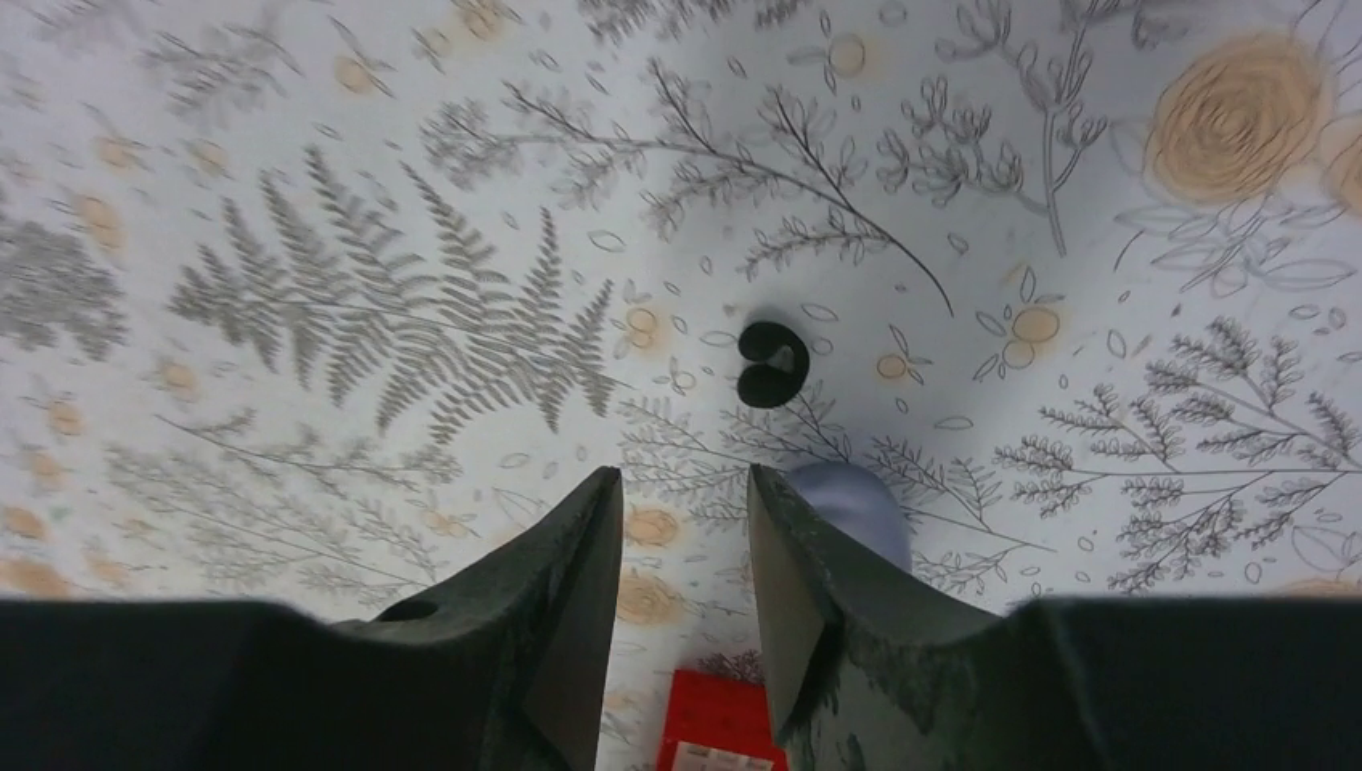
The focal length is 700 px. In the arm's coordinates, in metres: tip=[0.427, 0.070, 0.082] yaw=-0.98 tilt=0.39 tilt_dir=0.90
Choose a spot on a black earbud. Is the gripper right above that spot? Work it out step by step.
Black earbud: pixel (773, 346)
Going straight down, the gripper lands at: (716, 333)
Error right in the image ≈ 0.017 m
Error up in the image ≈ -0.001 m
Image right, in the arm's axes = (cos(yaw), sin(yaw)) = (cos(-0.98), sin(-0.98)) = (0.557, -0.830)
Image up, in the arm's axes = (-sin(yaw), cos(yaw)) = (0.830, 0.557)
Move = error right × image right + error up × image up = 0.017 × (0.557, -0.830) + (-0.001) × (0.830, 0.557) = (0.009, -0.015) m
Goal = tip + move = (0.427, 0.070) + (0.009, -0.015) = (0.436, 0.055) m
Distance to move = √(0.009² + (-0.015)²) = 0.017 m
Lined up (within 0.02 m)? 0.017 < 0.02, so yes
